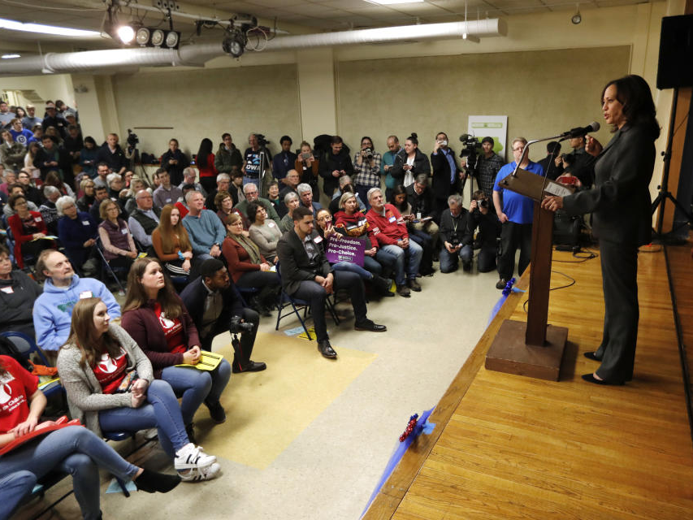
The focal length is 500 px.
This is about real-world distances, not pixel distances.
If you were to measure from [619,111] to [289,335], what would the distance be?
3.18 m

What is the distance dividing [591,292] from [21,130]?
38.7 feet

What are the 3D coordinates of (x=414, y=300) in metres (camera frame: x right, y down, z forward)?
(0.74, 0.44, 5.44)

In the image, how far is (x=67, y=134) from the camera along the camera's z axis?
1082 centimetres

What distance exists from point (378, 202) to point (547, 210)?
10.9 ft

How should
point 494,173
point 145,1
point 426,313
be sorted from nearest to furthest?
point 426,313
point 145,1
point 494,173

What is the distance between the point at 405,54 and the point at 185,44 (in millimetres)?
3529

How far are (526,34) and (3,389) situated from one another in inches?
299

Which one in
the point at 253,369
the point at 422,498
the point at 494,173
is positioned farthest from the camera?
the point at 494,173

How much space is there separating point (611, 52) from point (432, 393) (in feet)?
19.2

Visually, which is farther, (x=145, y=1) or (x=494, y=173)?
(x=494, y=173)

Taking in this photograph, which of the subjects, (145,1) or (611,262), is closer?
(611,262)

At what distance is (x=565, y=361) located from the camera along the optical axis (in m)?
2.83

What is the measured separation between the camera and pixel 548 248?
2509mm

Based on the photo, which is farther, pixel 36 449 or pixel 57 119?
pixel 57 119

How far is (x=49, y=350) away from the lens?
10.4ft

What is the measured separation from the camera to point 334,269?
4.84 metres

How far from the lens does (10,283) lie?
3.58 meters

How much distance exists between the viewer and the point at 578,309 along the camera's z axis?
353cm

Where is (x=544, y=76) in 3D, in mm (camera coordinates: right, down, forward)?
(2902, -2681, 7328)

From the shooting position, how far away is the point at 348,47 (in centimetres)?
874

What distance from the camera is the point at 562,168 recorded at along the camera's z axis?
6.71 meters

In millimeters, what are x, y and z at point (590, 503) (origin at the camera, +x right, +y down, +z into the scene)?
(910, 908, 1867)
